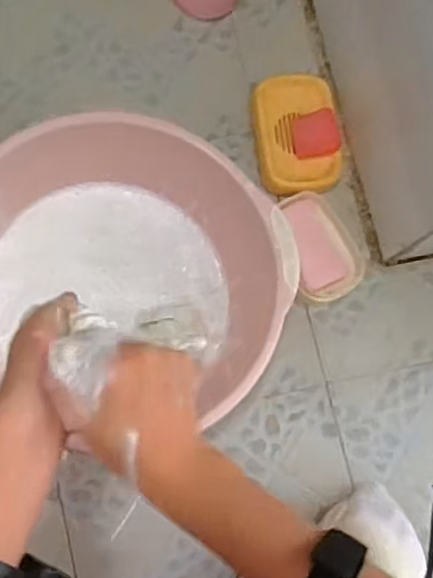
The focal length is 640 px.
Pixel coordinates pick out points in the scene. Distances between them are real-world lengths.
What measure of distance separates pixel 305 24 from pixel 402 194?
248 millimetres

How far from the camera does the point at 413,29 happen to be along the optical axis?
627 millimetres

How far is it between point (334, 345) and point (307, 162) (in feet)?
0.662

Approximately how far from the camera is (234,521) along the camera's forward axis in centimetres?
34.0

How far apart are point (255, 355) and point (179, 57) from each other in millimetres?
377

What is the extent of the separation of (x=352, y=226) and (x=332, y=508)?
0.995ft

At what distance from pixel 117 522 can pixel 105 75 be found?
0.490 meters

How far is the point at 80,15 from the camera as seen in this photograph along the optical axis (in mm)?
744

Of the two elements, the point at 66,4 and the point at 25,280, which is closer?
the point at 25,280

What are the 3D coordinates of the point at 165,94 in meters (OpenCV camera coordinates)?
(-0.061, -0.214, 0.739)

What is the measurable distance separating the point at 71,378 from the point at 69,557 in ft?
1.064

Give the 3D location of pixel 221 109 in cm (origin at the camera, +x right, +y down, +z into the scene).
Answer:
(0.1, -19.8, 74.6)

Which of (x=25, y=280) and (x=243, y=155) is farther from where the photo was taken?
(x=243, y=155)

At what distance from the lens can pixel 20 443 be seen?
34.7 centimetres

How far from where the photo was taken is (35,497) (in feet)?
1.142

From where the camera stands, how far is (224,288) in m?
0.660

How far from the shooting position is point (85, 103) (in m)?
0.724

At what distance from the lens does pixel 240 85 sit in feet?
2.487

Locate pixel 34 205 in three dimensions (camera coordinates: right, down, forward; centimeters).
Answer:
(-18.3, -8.2, 62.8)

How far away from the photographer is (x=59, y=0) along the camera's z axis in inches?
29.21
